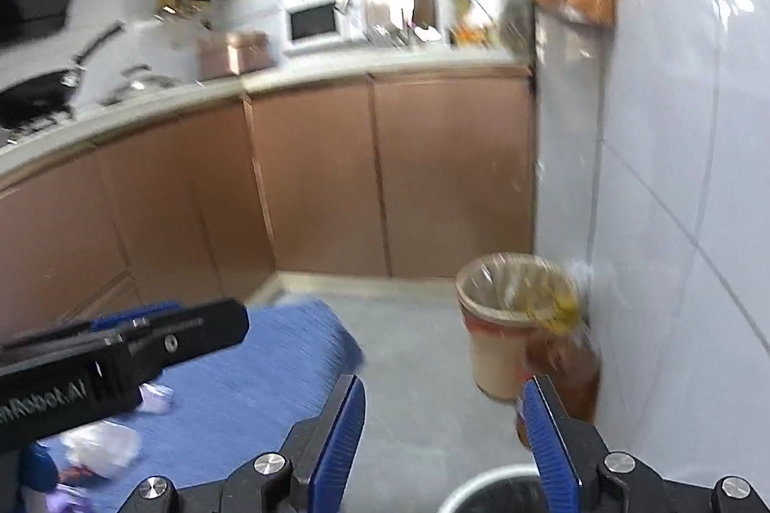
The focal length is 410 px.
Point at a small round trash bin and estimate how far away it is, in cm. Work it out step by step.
Location: (508, 294)
Endpoints: (471, 364), (530, 255)
Span in the image = √((530 − 471)² + (364 − 255)²) = 124 px
True span ≈ 31.2 cm
Depth = focal length × true span / span in the image = 410 × 31.2 / 124 = 103.2 cm
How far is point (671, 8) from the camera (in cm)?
33.0
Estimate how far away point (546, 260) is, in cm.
103.9
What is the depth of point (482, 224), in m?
1.216
